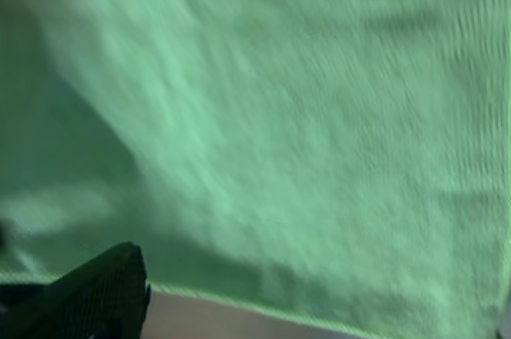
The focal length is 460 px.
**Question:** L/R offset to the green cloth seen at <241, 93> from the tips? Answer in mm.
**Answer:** 38 mm left

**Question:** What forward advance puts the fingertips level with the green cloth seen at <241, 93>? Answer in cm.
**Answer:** 11.7 cm

